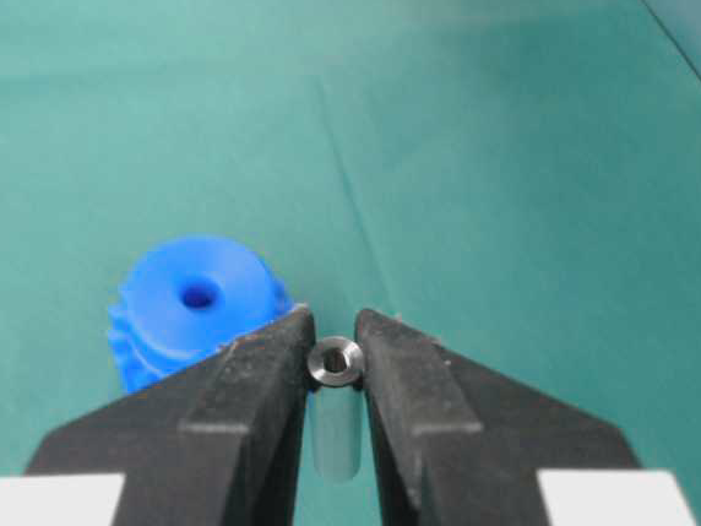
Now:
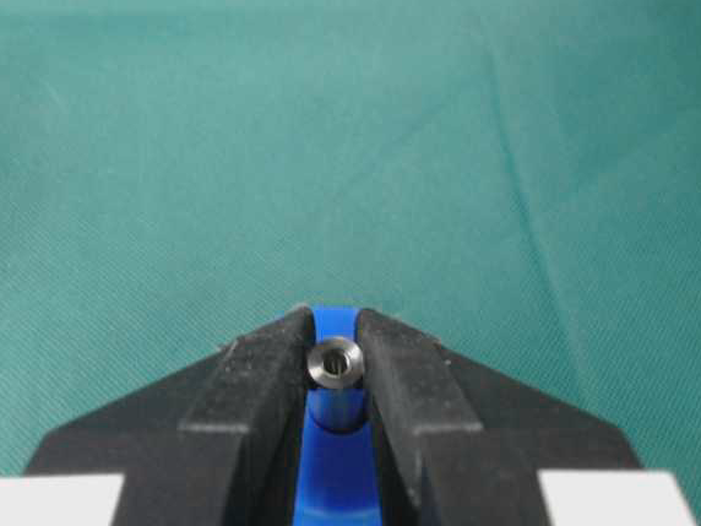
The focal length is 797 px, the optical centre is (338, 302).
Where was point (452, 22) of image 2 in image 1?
[293, 64]
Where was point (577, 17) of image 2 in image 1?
[387, 53]
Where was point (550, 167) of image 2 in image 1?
[368, 157]
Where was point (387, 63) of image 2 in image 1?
[244, 95]
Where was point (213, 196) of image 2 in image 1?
[116, 196]
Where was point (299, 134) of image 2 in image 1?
[179, 149]
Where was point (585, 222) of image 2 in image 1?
[394, 192]
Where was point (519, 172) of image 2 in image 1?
[344, 162]
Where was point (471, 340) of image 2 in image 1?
[311, 276]
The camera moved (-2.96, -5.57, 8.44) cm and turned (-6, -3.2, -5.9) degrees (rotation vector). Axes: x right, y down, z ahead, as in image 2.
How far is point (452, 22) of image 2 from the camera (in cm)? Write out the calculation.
In image 1: (293, 64)
Lens distortion: small
With the camera's turn undone = (293, 64) rotated by (6, 3.2, 5.9) degrees = (367, -31)
Disparity in x = 367 - 452 = -85 px
Pixels from centre = 367 - 338 = 29 px
Depth = (focal length · move right - pixels from centre · move ahead) / disparity = (797 · (-2.96) - 29 · 8.44) / (-85) = (-2359.12 - 244.76) / (-85) = -2603.88 / (-85) = 30.6 cm
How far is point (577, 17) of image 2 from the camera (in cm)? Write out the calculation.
In image 1: (387, 53)
Lens distortion: small
With the camera's turn undone = (387, 53) rotated by (6, 3.2, 5.9) degrees = (466, -35)
Disparity in x = 466 - 577 = -111 px
Pixels from centre = 466 - 338 = 128 px
Depth = (focal length · move right - pixels from centre · move ahead) / disparity = (797 · (-2.96) - 128 · 8.44) / (-111) = (-2359.12 - 1080.32) / (-111) = -3439.44 / (-111) = 31.0 cm
